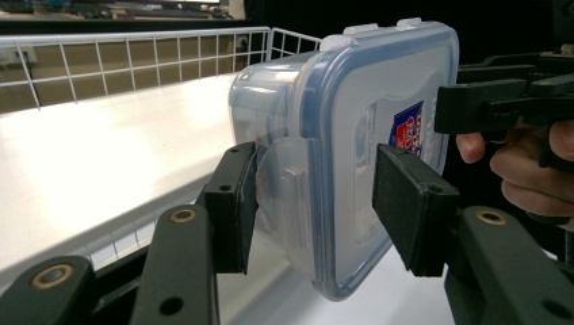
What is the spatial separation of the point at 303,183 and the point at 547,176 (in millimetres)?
183

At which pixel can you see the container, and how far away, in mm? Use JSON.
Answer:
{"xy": [339, 148], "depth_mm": 95}

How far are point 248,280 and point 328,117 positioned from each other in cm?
28.6

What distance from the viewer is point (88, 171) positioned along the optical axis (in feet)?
0.559

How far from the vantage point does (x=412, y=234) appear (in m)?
0.075

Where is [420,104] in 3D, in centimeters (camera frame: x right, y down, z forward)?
(6.6, -2.9, 14.5)

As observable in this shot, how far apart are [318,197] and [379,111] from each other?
42mm

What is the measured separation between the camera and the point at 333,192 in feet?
0.315

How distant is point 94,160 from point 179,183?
0.060 m

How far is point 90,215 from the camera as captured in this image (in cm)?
14.0

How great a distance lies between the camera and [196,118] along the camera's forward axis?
9.70 inches

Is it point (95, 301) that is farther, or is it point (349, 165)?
point (349, 165)

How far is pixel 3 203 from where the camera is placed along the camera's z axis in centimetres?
14.5

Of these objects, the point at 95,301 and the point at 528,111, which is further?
the point at 528,111

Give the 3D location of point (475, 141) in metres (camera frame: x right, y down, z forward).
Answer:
(0.125, -0.014, 0.193)

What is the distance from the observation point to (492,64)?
210 mm

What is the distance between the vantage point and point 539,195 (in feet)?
0.637

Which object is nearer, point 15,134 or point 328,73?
point 328,73
